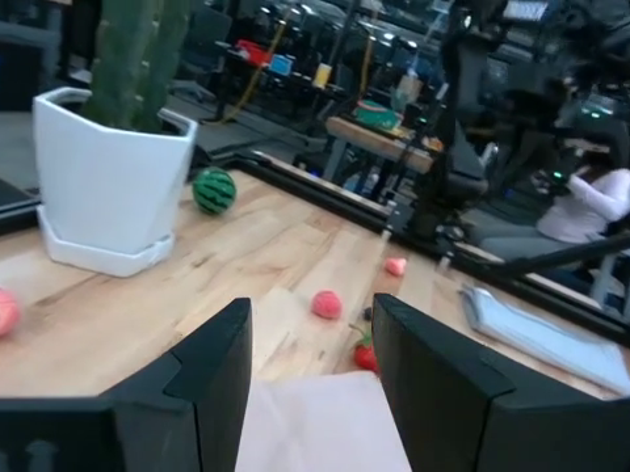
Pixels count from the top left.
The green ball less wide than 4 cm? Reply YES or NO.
NO.
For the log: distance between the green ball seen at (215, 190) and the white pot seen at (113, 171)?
~23.4 cm.
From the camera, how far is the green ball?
~57.4 cm.
